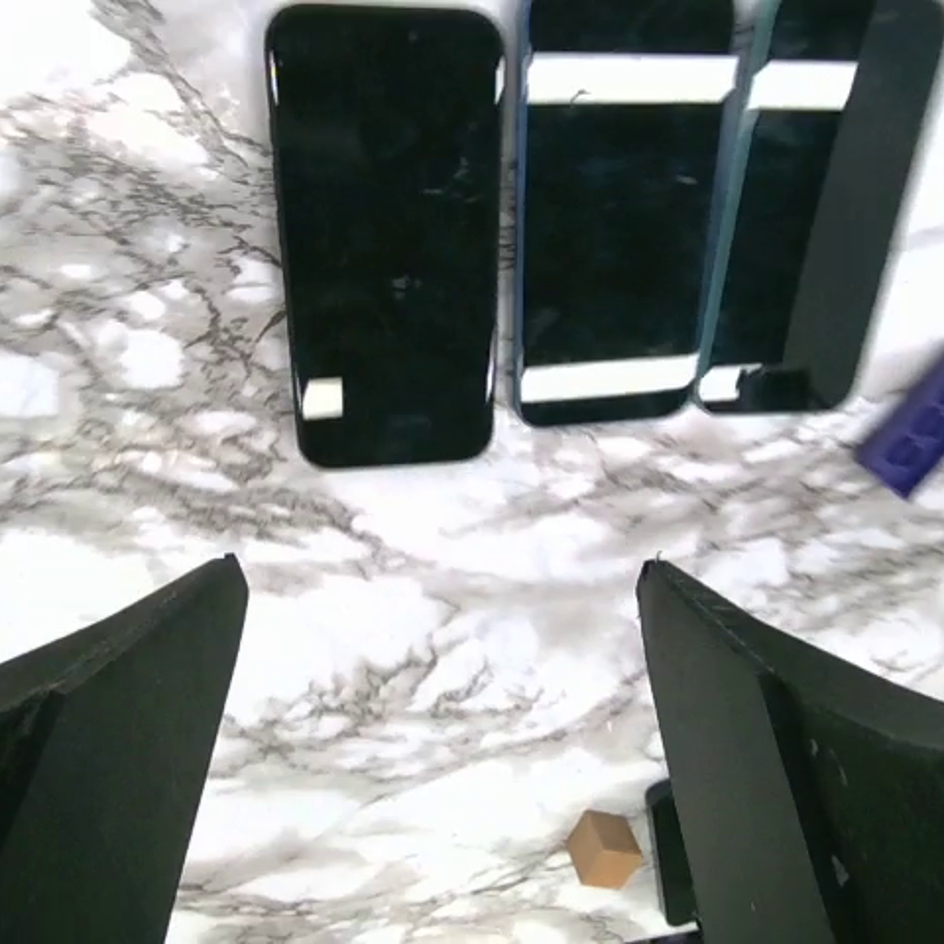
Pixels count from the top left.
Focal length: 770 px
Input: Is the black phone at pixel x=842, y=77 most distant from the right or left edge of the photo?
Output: left
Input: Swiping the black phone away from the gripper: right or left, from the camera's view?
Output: right
